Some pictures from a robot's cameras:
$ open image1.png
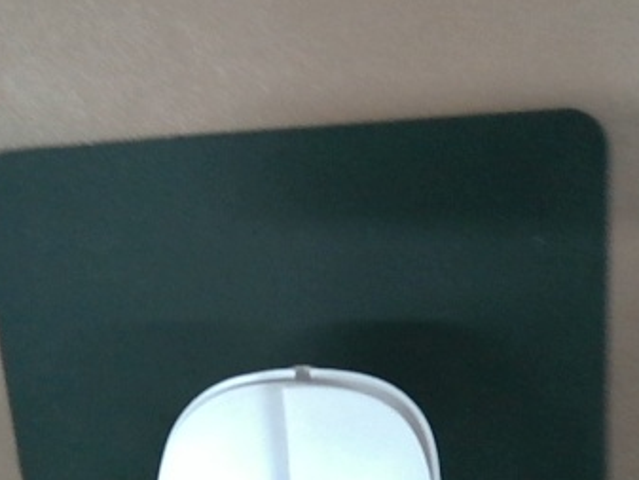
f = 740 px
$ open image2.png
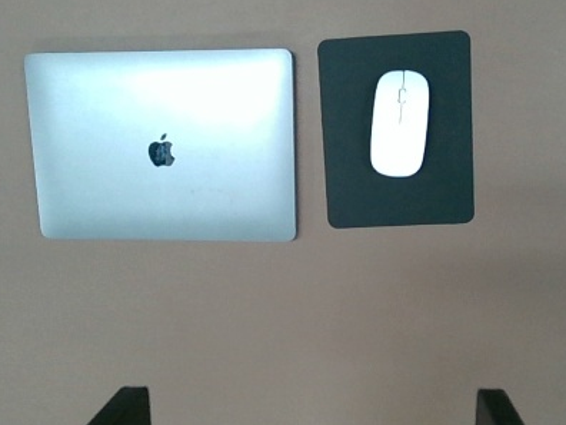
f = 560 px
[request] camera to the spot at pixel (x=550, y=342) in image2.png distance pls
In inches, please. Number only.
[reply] 23.9
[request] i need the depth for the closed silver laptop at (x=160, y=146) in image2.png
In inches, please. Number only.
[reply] 25.3
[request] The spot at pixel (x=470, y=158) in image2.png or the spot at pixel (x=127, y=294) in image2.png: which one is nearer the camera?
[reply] spot at pixel (x=470, y=158) in image2.png
